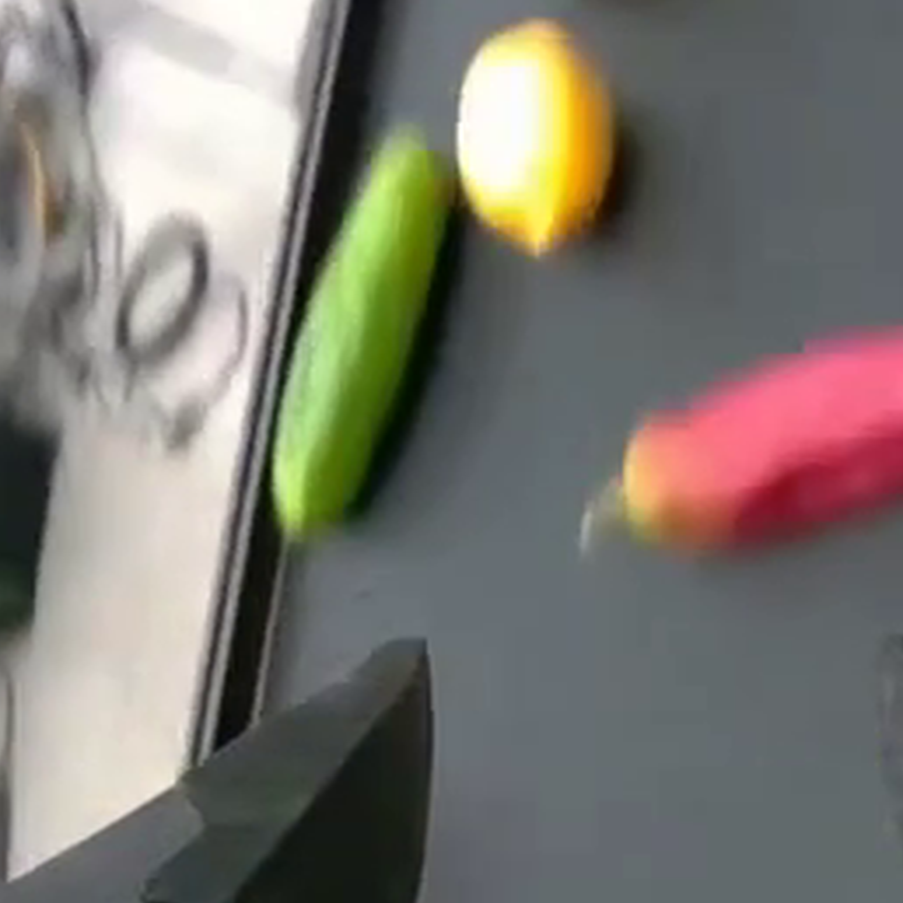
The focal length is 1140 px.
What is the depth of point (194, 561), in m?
2.03
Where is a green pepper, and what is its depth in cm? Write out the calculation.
Pixel: (372, 288)
Endpoints: (291, 536), (422, 141)
Span in pixels = √((422 − 291)² + (536 − 141)²) = 416 px
Physical span ≈ 16.7 cm
Distance = focal length × physical span / span in pixels = 1140 × 16.7 / 416 = 45.8 cm
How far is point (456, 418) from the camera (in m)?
0.45
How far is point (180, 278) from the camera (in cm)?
225.7
